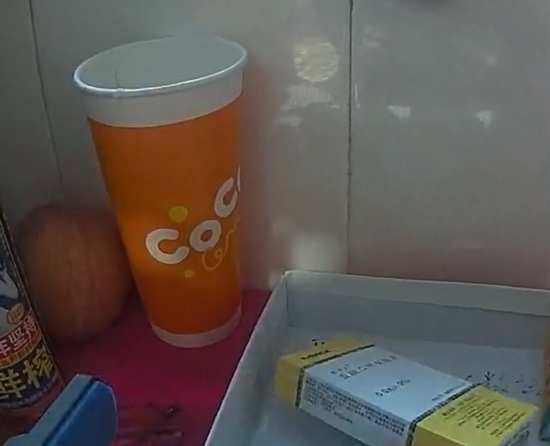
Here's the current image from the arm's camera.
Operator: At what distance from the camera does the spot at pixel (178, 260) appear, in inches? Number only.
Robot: 10.7
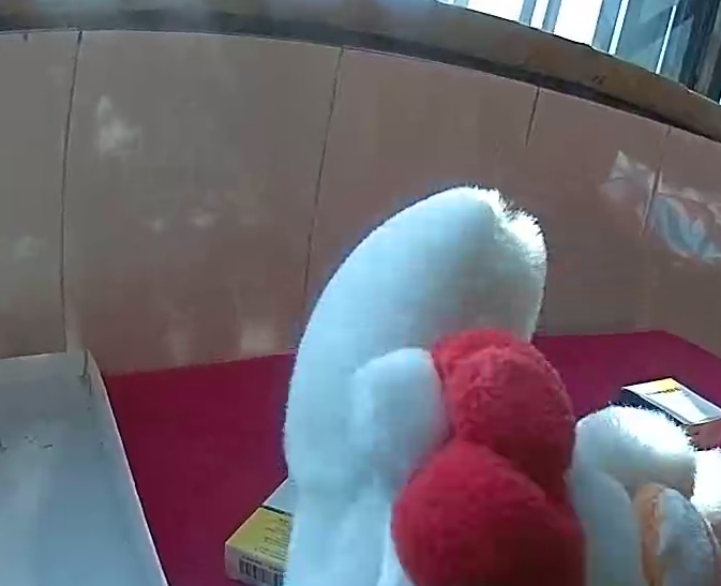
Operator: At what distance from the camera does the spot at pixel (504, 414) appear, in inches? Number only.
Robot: 2.6
